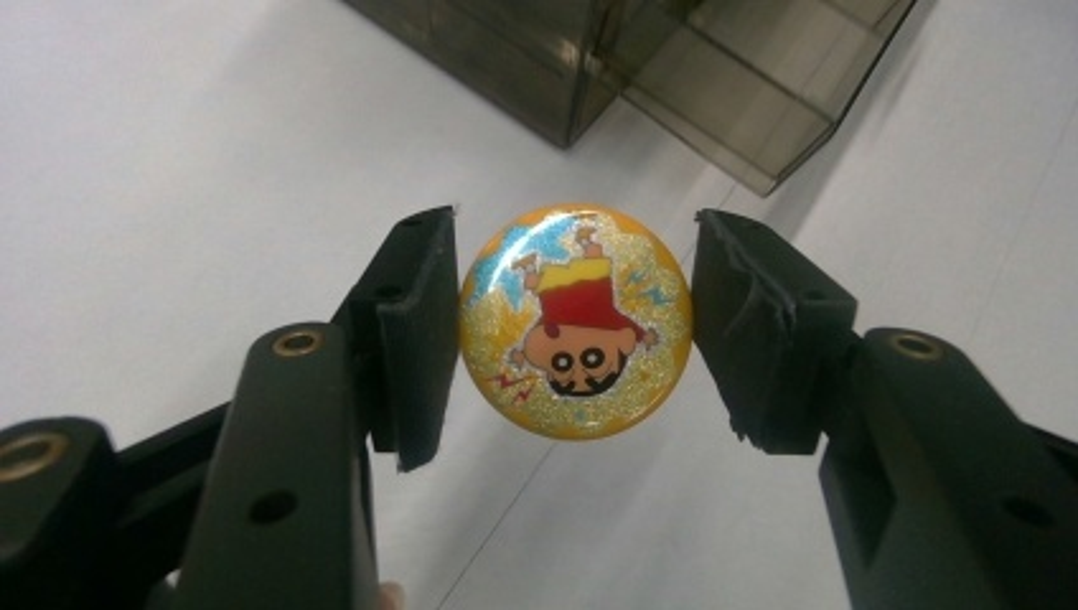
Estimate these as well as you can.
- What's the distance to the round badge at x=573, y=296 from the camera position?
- 9.2 cm or so.
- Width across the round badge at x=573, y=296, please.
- It measures about 3.9 cm.
